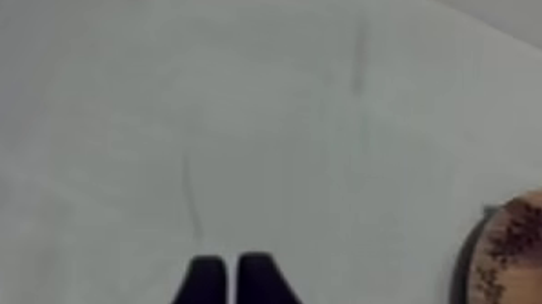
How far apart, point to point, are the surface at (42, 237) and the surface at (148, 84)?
Straight line: 139 mm.
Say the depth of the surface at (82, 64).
It's about 436 mm away.
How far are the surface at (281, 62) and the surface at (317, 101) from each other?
About 42 mm apart.
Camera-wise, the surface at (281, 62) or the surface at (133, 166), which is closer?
The surface at (133, 166) is closer.
